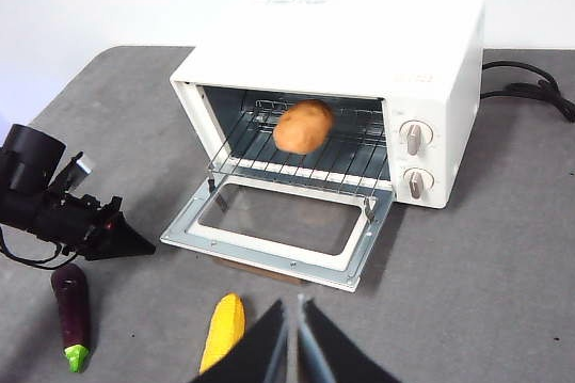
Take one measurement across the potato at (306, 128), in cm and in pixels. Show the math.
Real size: about 6.6 cm
Edge pixels: (281, 116), (326, 138)
Apparent size = sqrt((326 - 281)^2 + (138 - 116)^2) = 50 px
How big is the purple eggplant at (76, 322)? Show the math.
Real size: about 14.8 cm
Edge pixels: (66, 265), (84, 366)
Apparent size = sqrt((84 - 66)^2 + (366 - 265)^2) = 103 px
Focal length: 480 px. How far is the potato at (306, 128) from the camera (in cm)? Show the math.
Distance from the camera = focal length * real size / apparent size = 480 * 6.6 / 50 = 63.4 cm
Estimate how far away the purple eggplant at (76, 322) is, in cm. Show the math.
Distance from the camera = focal length * real size / apparent size = 480 * 14.8 / 103 = 69.0 cm
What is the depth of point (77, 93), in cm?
106.6
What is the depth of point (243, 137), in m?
0.721
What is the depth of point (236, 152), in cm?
73.2
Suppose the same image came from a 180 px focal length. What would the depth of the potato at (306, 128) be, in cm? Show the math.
Distance from the camera = focal length * real size / apparent size = 180 * 6.6 / 50 = 23.8 cm
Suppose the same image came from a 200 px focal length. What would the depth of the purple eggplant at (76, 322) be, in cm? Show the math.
Distance from the camera = focal length * real size / apparent size = 200 * 14.8 / 103 = 28.7 cm
